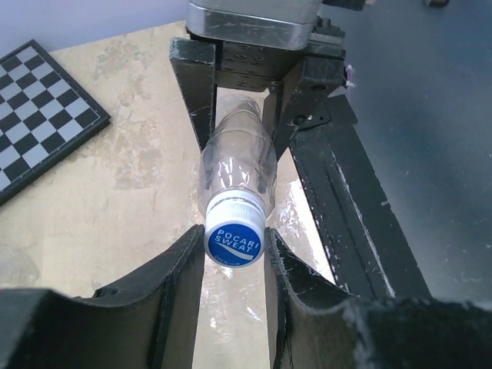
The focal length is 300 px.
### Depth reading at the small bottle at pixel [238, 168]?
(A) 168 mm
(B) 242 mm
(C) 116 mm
(A) 168 mm

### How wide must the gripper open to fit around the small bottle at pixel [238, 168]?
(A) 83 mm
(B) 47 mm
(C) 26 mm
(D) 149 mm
(B) 47 mm

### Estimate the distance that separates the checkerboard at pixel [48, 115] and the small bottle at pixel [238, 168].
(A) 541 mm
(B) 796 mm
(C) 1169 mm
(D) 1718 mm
(A) 541 mm

